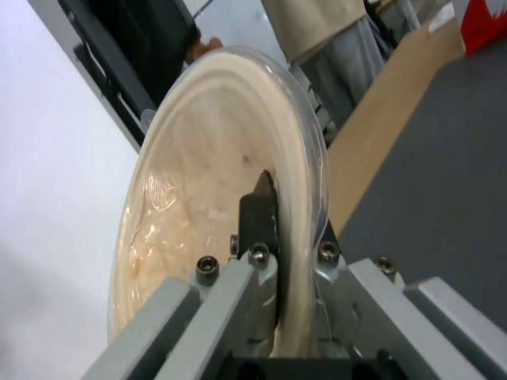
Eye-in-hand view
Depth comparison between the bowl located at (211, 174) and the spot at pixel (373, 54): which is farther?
My answer is the spot at pixel (373, 54).
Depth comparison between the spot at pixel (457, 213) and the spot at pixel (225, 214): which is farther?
My answer is the spot at pixel (457, 213).
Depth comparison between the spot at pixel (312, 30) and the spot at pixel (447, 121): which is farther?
My answer is the spot at pixel (312, 30).
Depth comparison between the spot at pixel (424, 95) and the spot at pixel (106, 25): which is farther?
My answer is the spot at pixel (106, 25).
